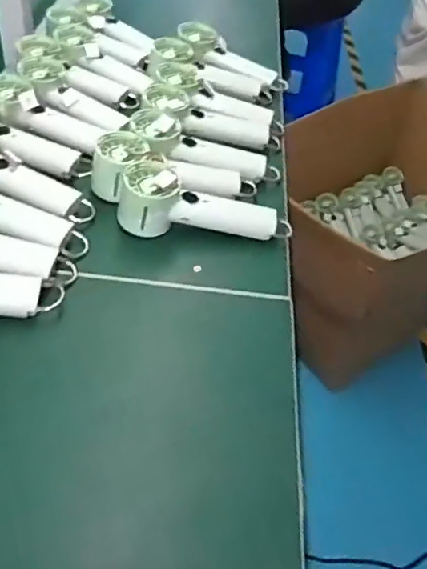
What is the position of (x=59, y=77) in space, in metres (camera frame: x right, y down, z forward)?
(-0.213, -0.289, 0.747)

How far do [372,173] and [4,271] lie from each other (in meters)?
1.412

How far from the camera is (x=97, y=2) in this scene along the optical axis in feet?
2.938

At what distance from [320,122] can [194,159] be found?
1172mm

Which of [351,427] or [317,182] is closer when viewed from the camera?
[351,427]

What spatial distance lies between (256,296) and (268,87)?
406 millimetres

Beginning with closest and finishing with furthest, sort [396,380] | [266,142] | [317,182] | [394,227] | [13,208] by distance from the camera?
[13,208] < [266,142] < [396,380] < [394,227] < [317,182]

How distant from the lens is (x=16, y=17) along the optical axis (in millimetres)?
779

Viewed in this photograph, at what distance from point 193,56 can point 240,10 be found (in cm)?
107.7

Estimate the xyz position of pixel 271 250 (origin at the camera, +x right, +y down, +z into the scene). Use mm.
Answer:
(65, -43, 640)

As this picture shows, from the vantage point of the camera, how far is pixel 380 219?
1636mm

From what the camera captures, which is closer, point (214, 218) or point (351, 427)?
point (214, 218)

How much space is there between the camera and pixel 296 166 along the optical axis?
1.845 meters

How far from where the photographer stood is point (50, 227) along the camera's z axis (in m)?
0.598

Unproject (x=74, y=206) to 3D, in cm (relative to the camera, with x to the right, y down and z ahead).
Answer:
(-15.8, -9.2, 63.4)

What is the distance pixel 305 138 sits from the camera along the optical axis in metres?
1.793

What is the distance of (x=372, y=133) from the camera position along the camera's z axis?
169.1 cm

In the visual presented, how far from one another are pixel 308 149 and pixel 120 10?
2.710ft

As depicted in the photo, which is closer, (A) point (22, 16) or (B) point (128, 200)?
(B) point (128, 200)

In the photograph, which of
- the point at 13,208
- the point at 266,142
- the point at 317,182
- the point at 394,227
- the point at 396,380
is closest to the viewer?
the point at 13,208

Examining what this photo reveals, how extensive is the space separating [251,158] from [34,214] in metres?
0.273

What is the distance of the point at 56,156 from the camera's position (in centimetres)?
67.7

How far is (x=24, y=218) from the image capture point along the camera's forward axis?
0.593 m
